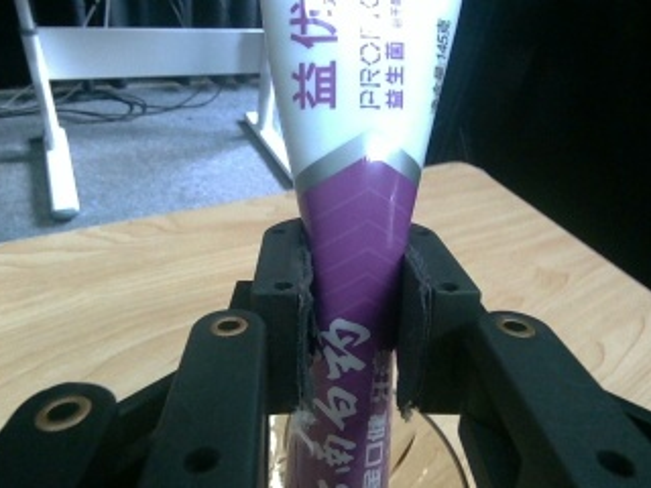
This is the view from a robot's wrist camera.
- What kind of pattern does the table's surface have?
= Wood grain
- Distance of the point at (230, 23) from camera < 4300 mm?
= yes
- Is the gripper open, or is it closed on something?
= It is closed on something.
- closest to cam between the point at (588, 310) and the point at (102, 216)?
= point at (588, 310)
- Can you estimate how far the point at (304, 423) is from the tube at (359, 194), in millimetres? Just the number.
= 52
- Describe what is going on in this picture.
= A black two-fingered gripper is holding a white and purple tube upright above a light wooden table. A round, clear object sits beneath the tube. Behind the table are a grey floor, some loose cables and a white metal frame.
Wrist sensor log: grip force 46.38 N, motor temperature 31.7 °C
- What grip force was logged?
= 46.38 N
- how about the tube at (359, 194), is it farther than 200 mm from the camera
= no
